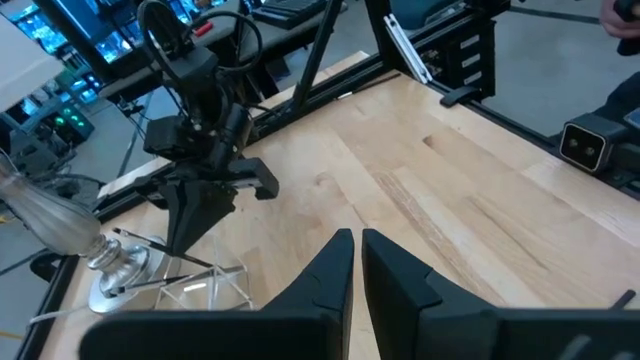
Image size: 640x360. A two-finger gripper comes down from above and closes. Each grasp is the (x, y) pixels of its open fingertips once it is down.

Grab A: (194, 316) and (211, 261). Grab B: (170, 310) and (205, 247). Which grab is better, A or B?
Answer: B

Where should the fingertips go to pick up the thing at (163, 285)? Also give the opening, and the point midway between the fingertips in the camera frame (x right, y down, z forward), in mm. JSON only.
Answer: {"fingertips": [[184, 302], [191, 268]], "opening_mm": 46, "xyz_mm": [-152, 115, 365]}

